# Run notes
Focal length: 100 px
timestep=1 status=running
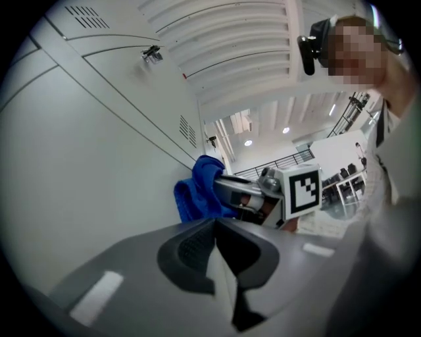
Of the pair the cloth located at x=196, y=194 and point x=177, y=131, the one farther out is point x=177, y=131.
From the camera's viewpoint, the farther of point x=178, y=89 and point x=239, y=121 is point x=239, y=121.
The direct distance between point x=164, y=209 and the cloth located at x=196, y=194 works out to 4.8 centimeters.
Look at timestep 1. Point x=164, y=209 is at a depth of 9.3 centimeters.
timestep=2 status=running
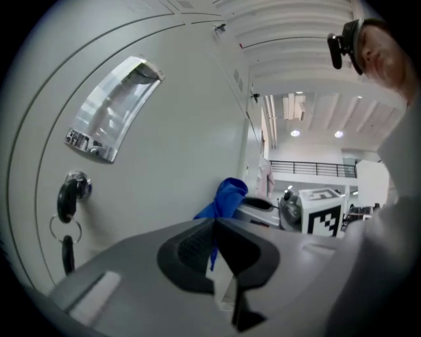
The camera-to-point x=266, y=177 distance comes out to 114.3 centimeters.
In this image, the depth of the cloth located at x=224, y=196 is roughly 15.1 centimeters.
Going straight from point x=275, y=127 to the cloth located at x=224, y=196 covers 569.8 centimeters.
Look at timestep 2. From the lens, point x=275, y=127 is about 428.9 centimeters away.
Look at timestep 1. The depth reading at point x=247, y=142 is 569.8 centimeters.
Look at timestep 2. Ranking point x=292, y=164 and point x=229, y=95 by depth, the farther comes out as point x=292, y=164.
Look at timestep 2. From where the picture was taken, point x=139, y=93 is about 6.6 centimeters away.
